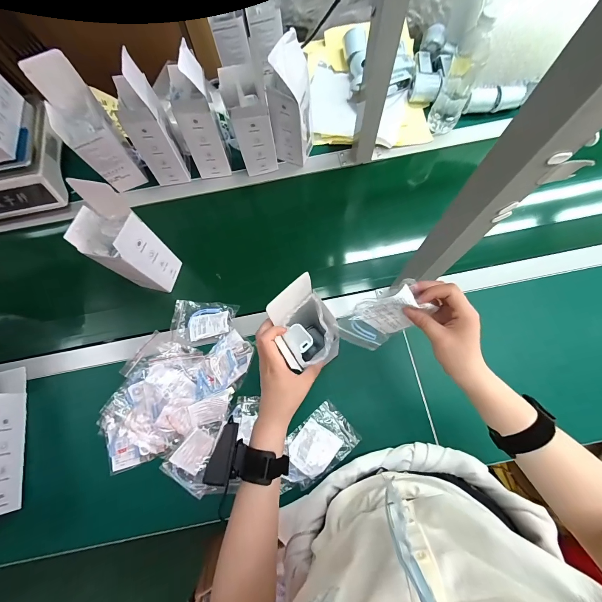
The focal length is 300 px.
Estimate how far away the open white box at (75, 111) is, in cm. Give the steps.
Edge pixels: (33, 56), (129, 190)
Real span ≈ 31.5 cm
Span in pixels = √((129 − 33)² + (190 − 56)²) = 165 px
Depth = focal length × real span ÷ span in pixels = 300 × 31.5 ÷ 165 = 57.3 cm
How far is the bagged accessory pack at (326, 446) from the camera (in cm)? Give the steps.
Edge pixels: (282, 491), (352, 426)
Real span ≈ 16.4 cm
Span in pixels = √((352 − 282)² + (491 − 426)²) = 96 px
Depth = focal length × real span ÷ span in pixels = 300 × 16.4 ÷ 96 = 51.2 cm
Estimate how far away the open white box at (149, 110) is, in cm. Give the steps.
Edge pixels: (123, 46), (189, 181)
Real span ≈ 29.4 cm
Span in pixels = √((189 − 123)² + (181 − 46)²) = 150 px
Depth = focal length × real span ÷ span in pixels = 300 × 29.4 ÷ 150 = 58.8 cm
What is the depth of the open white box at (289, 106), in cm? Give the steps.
Edge pixels: (291, 28), (300, 166)
Real span ≈ 27.3 cm
Span in pixels = √((300 − 291)² + (166 − 28)²) = 138 px
Depth = focal length × real span ÷ span in pixels = 300 × 27.3 ÷ 138 = 59.3 cm
